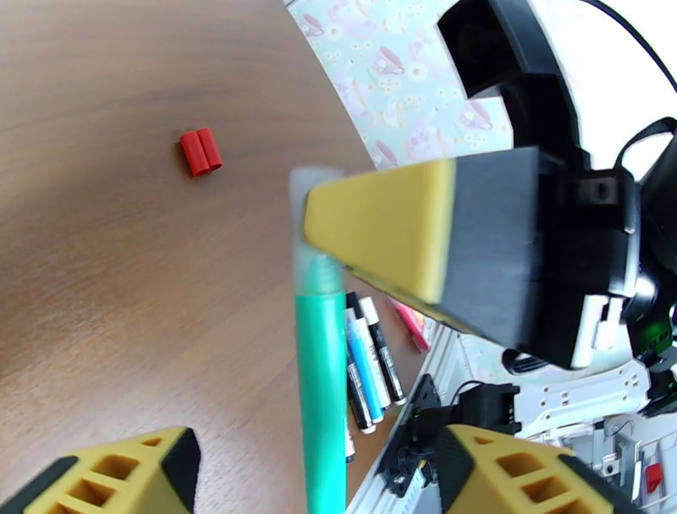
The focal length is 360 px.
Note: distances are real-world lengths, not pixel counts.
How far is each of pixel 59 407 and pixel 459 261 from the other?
209 millimetres

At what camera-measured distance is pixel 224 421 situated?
0.235 m

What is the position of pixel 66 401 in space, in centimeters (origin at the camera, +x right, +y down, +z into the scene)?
(-14.7, 7.7, 15.1)

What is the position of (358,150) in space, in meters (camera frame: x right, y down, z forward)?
(0.057, -0.187, 0.551)

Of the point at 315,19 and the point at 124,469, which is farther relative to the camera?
the point at 315,19

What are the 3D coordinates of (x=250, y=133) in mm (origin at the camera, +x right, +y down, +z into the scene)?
(-77, -141, 353)

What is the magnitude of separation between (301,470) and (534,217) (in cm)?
28.0

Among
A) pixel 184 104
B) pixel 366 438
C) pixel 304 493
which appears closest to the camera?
pixel 304 493

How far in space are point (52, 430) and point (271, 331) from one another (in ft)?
0.653

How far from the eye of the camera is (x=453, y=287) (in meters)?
0.077

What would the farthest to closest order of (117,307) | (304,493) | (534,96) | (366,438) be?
(366,438)
(304,493)
(117,307)
(534,96)

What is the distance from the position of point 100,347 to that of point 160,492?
15.3 centimetres

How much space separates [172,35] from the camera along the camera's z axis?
0.293 meters

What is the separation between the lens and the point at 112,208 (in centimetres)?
21.2

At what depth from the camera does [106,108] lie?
22.0 centimetres

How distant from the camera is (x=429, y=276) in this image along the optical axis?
76 millimetres

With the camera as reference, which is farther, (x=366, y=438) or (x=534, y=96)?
(x=366, y=438)

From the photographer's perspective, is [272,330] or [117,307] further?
[272,330]

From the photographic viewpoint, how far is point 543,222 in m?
0.081

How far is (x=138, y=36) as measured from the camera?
0.836 feet

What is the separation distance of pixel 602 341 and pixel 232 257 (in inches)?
10.45

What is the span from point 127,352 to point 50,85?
21.1 cm

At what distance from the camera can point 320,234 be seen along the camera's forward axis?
0.303 ft
